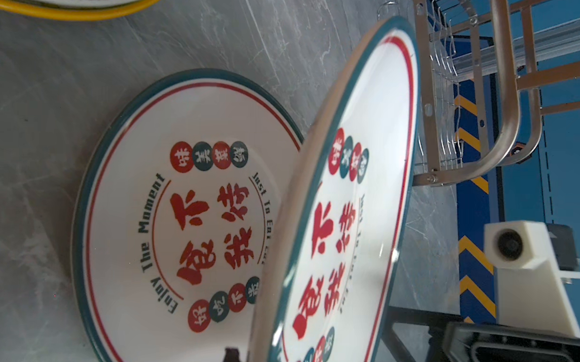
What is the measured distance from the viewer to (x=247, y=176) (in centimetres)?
23.2

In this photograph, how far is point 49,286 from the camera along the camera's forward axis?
0.137m

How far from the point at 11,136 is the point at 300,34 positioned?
10.27 inches

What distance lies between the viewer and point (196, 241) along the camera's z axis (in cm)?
19.5

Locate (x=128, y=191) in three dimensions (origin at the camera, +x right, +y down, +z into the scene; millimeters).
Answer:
(-86, 5, 160)

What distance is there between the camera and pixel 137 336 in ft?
0.505

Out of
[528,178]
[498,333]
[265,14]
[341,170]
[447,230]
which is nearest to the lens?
[341,170]

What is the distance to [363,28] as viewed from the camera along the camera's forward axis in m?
0.440

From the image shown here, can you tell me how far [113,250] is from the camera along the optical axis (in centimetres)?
15.0

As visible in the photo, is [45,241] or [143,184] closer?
[45,241]

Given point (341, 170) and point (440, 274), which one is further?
point (440, 274)

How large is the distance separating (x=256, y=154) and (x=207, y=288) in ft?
0.316

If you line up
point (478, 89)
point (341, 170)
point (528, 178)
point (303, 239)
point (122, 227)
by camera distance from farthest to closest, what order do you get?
point (528, 178) > point (478, 89) > point (122, 227) > point (341, 170) > point (303, 239)

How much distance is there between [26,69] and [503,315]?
32.8cm

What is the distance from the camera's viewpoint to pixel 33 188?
135 millimetres

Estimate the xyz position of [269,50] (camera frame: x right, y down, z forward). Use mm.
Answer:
(-19, -107, 279)

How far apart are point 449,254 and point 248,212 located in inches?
22.59

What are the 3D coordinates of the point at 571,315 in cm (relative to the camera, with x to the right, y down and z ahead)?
(17.4, 7.9, 22.2)

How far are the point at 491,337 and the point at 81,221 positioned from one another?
22.9 cm

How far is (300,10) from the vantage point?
0.323 m

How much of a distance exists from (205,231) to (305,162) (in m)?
0.139

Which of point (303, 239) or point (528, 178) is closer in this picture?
point (303, 239)

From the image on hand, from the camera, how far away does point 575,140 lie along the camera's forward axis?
2.357ft
